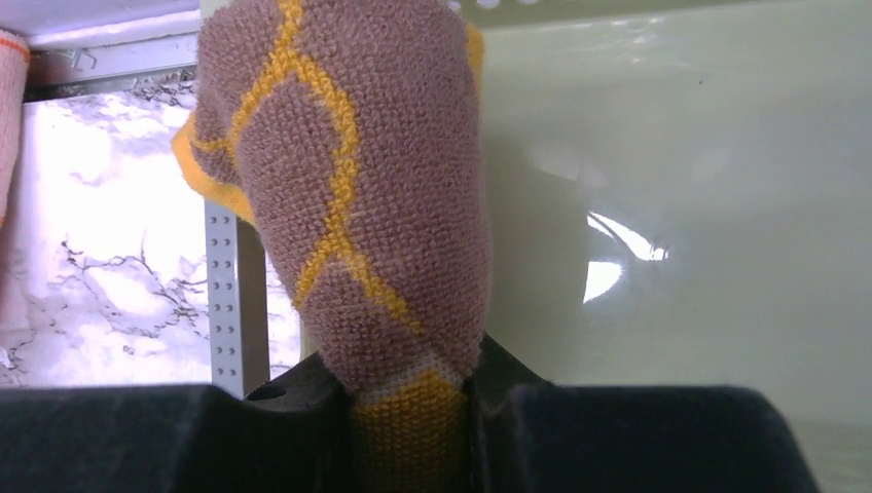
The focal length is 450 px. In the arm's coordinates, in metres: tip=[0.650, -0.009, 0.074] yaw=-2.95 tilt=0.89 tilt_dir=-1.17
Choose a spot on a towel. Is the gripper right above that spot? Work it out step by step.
Towel: at (325, 143)
Going straight down, the gripper lands at: (448, 290)
Offset right in the image ≈ 0.004 m
Offset up in the image ≈ 0.038 m
Image right, in the arm's axes = (cos(yaw), sin(yaw)) = (cos(-2.95), sin(-2.95)) = (-0.982, -0.190)
Image up, in the arm's axes = (-sin(yaw), cos(yaw)) = (0.190, -0.982)
Move = offset right * image right + offset up * image up = 0.004 * (-0.982, -0.190) + 0.038 * (0.190, -0.982) = (0.003, -0.038) m
New position = tip + move = (0.650, -0.009) + (0.003, -0.038) = (0.653, -0.047) m
Length of the move = sqrt(0.003^2 + (-0.038)^2) = 0.038 m
Lined up (within 0.02 m)? 0.038 >= 0.02, so no
